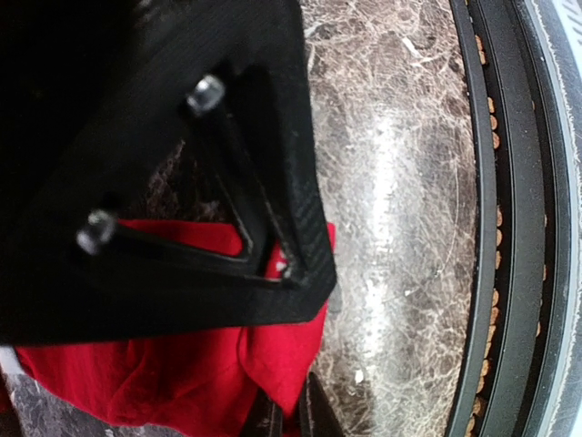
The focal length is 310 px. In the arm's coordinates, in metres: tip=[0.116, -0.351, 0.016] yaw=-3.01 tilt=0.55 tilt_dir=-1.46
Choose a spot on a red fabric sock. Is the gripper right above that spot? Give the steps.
Red fabric sock: at (195, 382)
Spot straight below the gripper: (289, 373)
Error right in the image: about -0.032 m
Error up in the image: about -0.002 m
Image right, in the arm's axes = (cos(yaw), sin(yaw)) = (cos(-3.01), sin(-3.01)) = (-0.991, -0.131)
Image up, in the arm's axes = (-sin(yaw), cos(yaw)) = (0.131, -0.991)
Move = error right * image right + error up * image up = -0.032 * (-0.991, -0.131) + (-0.002) * (0.131, -0.991) = (0.031, 0.006) m
New position = tip + move = (0.116, -0.351) + (0.031, 0.006) = (0.147, -0.345) m
Distance to move = sqrt(0.031^2 + 0.006^2) = 0.032 m
Lined up (within 0.02 m)? 0.032 >= 0.02, so no
